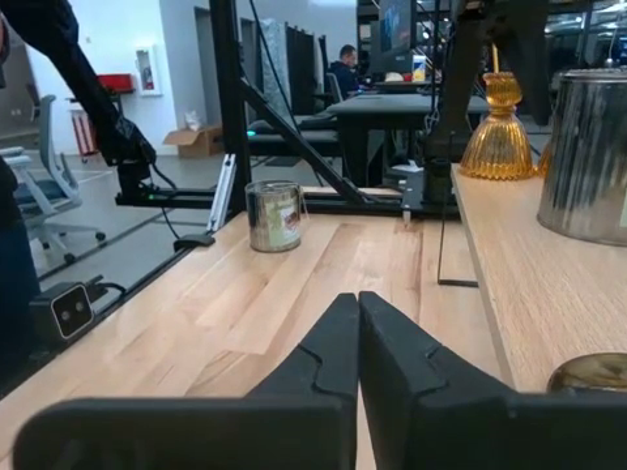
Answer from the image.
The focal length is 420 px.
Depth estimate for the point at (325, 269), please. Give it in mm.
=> 562 mm
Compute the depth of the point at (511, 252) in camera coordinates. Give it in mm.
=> 237 mm
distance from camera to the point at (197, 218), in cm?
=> 112.2 cm
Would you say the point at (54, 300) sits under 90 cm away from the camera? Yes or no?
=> yes
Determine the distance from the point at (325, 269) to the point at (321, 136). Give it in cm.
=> 79.3 cm
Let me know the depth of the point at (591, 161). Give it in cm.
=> 23.3 cm
